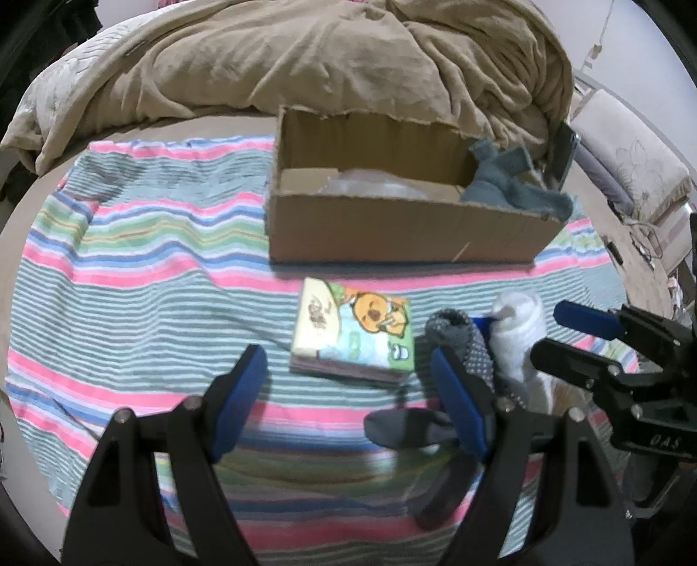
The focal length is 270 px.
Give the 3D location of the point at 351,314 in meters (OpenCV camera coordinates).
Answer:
(0.003, 0.017, 0.136)

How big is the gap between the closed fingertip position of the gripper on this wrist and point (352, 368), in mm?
10

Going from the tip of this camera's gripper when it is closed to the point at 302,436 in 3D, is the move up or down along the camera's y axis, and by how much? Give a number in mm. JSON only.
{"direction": "down", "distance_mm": 45}

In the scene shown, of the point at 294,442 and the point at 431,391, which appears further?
the point at 431,391

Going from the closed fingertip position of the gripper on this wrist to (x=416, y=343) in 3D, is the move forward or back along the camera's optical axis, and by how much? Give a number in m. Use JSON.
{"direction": "forward", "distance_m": 0.034}

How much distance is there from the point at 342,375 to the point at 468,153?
256 mm

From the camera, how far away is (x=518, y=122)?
41.0 centimetres

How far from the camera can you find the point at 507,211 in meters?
0.156

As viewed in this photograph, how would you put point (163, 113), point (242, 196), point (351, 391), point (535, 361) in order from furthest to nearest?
point (163, 113), point (242, 196), point (351, 391), point (535, 361)

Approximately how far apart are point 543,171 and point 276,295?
0.746 meters

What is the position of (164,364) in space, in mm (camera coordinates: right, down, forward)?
(-105, 48, 123)

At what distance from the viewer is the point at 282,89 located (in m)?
0.324

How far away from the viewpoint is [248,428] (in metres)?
0.112

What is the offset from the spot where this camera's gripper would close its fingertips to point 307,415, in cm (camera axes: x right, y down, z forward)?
(-2.1, 3.8, 0.0)

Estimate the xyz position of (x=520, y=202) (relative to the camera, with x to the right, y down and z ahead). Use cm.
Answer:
(16.4, -7.5, 20.6)

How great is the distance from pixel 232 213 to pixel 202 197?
0.059 metres

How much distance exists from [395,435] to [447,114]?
18.49 inches

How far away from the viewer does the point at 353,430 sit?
133 millimetres

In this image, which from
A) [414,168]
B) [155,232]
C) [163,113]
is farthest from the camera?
[163,113]

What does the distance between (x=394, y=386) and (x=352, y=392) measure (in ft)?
0.086

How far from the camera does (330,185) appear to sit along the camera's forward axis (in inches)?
5.62

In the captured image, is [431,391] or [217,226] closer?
[431,391]

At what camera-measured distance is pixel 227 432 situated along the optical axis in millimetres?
70

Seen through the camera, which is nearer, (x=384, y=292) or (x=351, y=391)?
(x=351, y=391)

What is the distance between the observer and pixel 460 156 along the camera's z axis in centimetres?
24.7

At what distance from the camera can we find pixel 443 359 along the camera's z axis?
0.103 metres

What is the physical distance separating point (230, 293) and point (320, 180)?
0.446 ft
